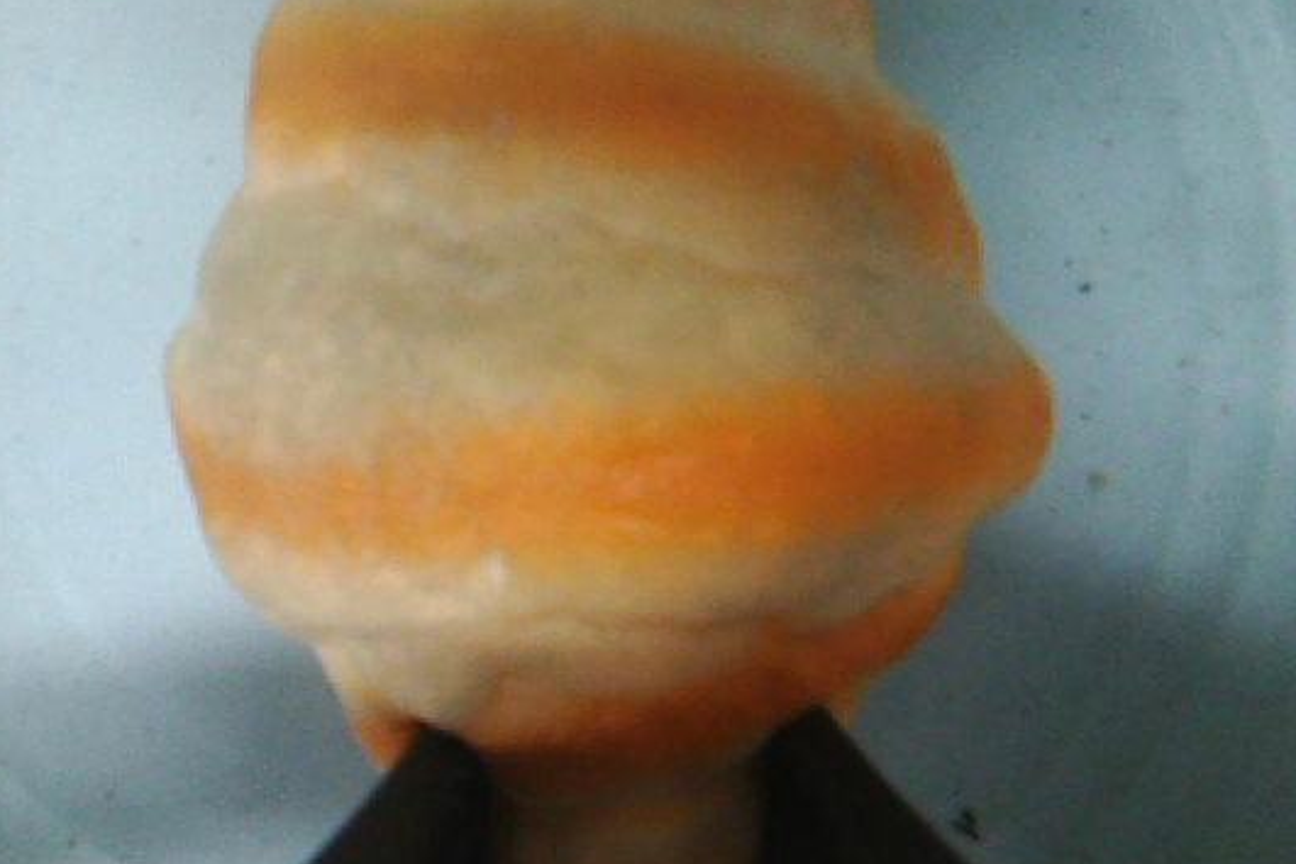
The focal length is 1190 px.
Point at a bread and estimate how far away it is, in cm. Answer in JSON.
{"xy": [604, 399], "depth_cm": 8.7}
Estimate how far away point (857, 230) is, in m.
0.099
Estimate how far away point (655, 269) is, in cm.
9.1
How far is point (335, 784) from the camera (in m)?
0.145
